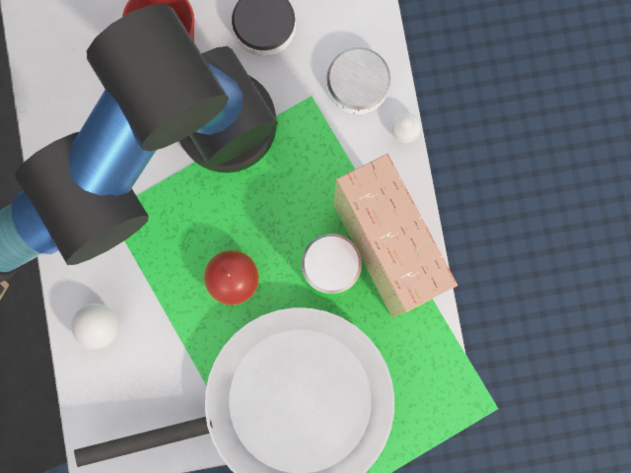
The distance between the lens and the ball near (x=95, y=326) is 128 cm.
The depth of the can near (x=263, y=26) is 135 cm.
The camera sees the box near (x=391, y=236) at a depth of 114 cm.
